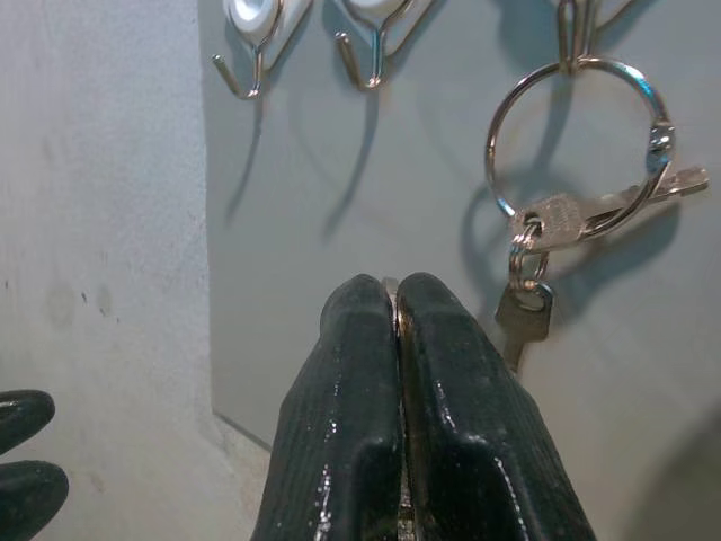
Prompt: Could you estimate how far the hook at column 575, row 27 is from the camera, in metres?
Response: 0.114 metres.

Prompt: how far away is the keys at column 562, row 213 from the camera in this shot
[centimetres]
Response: I'd say 11.6 centimetres.

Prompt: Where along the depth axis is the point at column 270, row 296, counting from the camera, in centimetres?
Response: It's about 21.9 centimetres away.

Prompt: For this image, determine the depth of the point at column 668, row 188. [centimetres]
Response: About 10.7 centimetres from the camera.

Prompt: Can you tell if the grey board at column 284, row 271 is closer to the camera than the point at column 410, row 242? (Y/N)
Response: N

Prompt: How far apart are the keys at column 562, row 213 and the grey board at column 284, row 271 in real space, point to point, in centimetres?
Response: I get 12.7 centimetres.

